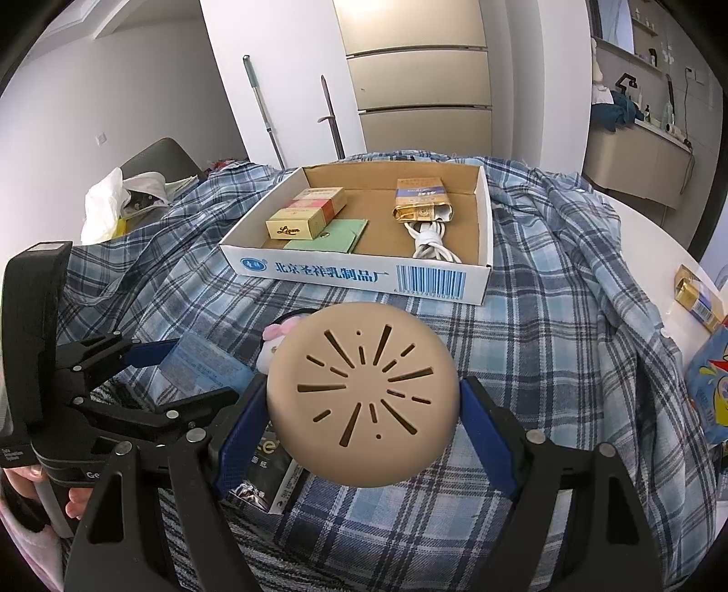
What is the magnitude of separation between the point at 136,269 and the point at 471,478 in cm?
42.3

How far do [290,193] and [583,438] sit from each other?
39.1 centimetres

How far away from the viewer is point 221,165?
2.46 metres

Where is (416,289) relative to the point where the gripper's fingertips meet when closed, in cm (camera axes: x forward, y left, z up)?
(7.7, -3.9, 4.7)

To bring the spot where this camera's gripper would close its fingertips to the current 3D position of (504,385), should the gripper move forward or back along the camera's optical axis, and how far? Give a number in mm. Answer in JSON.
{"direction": "forward", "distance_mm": 26}

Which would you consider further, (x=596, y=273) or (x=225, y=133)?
(x=225, y=133)

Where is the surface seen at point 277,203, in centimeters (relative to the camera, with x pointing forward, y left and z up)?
(31.9, 10.5, 12.4)

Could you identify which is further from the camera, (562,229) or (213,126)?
(213,126)

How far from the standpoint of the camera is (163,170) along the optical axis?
0.77 m

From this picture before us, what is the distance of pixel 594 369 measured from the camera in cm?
14.3

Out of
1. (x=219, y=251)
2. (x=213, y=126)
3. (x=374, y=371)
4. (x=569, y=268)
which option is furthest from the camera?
(x=213, y=126)

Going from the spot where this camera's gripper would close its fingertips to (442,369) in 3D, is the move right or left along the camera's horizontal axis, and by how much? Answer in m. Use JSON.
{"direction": "right", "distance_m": 0.031}

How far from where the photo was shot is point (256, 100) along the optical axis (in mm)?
1299

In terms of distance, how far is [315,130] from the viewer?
56.79 inches

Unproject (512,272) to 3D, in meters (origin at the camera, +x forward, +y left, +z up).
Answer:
(0.215, -0.128, 0.027)

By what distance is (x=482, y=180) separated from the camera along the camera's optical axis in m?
0.26

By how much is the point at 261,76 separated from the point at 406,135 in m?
1.06

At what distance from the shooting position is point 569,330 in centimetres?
16.3

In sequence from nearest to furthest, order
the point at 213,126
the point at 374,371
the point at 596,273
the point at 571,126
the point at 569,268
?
the point at 374,371
the point at 596,273
the point at 569,268
the point at 571,126
the point at 213,126

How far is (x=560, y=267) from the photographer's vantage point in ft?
0.68

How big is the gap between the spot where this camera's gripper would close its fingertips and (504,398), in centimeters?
9.1

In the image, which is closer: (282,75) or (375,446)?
(375,446)

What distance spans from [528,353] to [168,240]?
447 millimetres

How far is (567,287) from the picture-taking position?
188 mm

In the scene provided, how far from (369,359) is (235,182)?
19.08 inches

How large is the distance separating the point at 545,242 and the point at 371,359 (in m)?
0.22

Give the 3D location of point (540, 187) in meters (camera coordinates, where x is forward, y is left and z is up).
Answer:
(0.257, -0.207, 0.135)
